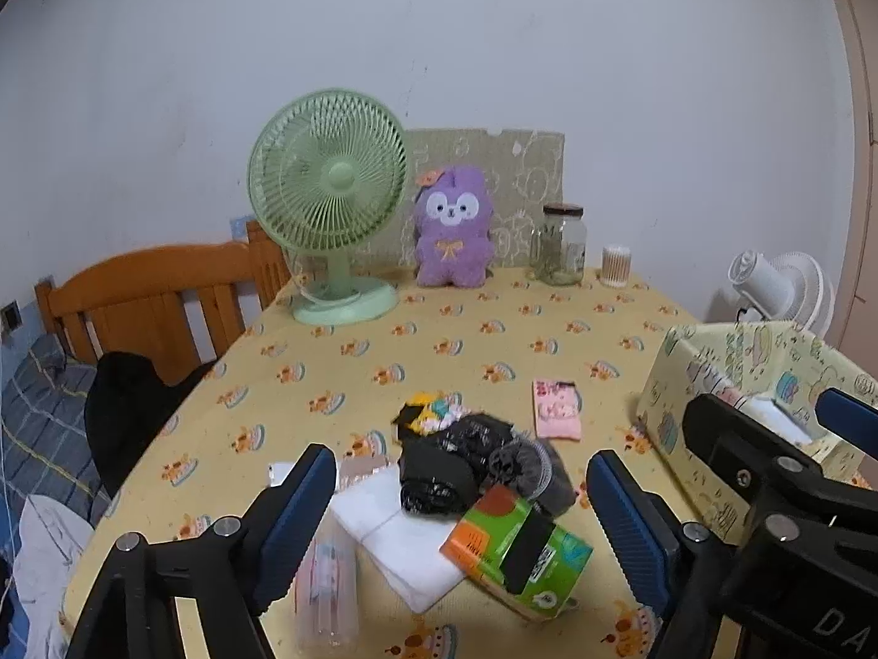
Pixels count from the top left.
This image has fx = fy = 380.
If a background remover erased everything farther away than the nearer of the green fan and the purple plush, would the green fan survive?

yes

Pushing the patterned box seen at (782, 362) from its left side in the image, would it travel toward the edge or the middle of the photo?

the edge

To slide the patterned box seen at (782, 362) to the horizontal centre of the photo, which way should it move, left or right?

left

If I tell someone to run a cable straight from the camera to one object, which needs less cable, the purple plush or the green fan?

the green fan

